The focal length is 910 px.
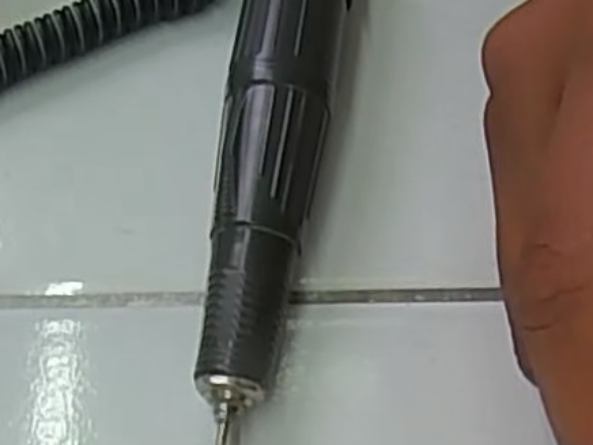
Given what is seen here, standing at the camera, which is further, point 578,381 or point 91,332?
point 91,332

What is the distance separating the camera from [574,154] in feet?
0.421

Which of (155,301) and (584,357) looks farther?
(155,301)

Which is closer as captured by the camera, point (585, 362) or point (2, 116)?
point (585, 362)

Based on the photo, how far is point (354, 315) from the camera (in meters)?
0.212

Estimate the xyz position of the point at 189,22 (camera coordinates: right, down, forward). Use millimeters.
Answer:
(-30, -57, 254)

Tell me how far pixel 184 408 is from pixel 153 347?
1.6cm

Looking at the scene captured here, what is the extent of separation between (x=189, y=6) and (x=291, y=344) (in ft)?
0.341

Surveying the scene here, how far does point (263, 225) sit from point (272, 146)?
0.019 meters

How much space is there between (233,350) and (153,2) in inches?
4.39

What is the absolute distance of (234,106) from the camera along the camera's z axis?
211 millimetres

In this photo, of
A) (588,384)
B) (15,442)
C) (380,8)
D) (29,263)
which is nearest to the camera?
(588,384)

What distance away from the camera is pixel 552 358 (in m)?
0.122

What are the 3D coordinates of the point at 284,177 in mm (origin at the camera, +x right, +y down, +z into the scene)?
(-3, -10, 204)

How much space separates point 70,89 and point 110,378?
84mm

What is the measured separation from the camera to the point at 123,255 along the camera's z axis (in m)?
0.217

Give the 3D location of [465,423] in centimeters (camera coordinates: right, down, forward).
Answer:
(3.5, 4.2, 20.0)

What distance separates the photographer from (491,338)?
0.210 meters

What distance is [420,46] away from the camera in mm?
258

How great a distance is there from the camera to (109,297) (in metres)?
0.211

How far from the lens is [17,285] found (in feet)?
0.695

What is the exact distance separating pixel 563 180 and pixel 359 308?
3.61 inches

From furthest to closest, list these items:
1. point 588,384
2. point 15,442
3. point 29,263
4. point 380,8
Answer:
1. point 380,8
2. point 29,263
3. point 15,442
4. point 588,384
